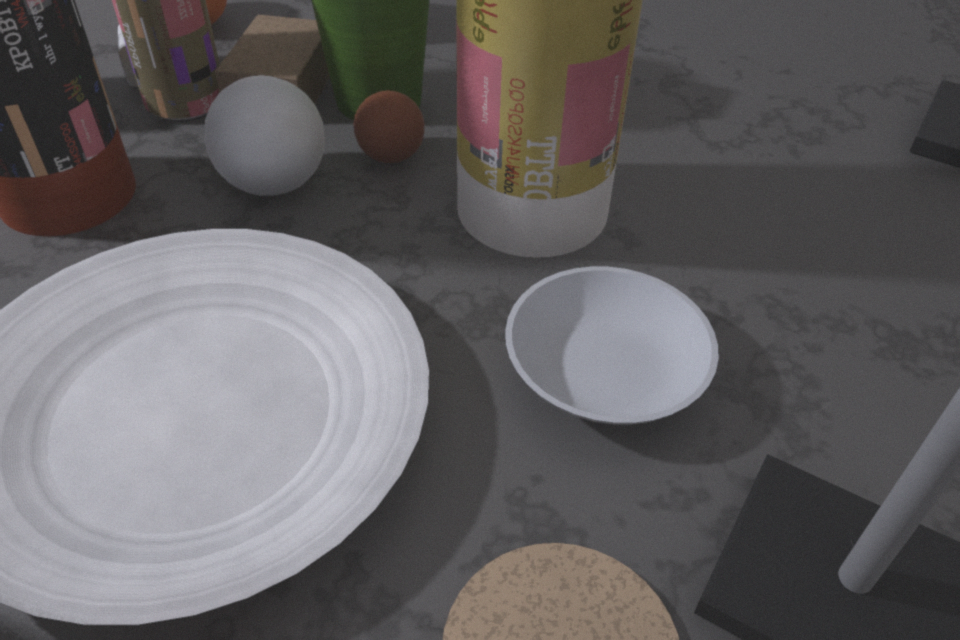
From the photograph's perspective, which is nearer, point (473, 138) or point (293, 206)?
point (473, 138)

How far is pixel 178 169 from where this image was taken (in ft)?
1.690

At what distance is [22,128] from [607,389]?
0.316 meters

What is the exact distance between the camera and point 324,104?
56.8 cm

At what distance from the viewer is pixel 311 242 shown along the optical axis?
43.7 cm

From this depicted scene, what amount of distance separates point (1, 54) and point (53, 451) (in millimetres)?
187

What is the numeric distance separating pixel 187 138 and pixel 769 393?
38.2 cm

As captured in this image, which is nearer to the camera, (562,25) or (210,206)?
(562,25)

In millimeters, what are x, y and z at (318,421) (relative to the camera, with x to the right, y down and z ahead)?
(-72, 46, 379)

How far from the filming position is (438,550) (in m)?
0.340

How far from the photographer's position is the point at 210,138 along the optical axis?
1.510 ft

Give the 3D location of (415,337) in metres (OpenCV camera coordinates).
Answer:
(-0.030, 0.008, 0.391)

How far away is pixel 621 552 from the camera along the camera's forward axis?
0.341 m

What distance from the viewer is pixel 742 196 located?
50.6 cm

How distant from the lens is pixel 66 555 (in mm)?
324

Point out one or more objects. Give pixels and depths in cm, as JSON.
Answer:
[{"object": "bowl", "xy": [611, 345], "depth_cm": 41.4}, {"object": "ball", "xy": [389, 127], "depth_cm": 49.1}]

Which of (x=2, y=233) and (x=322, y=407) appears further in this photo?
(x=2, y=233)

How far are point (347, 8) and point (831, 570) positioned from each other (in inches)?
15.13
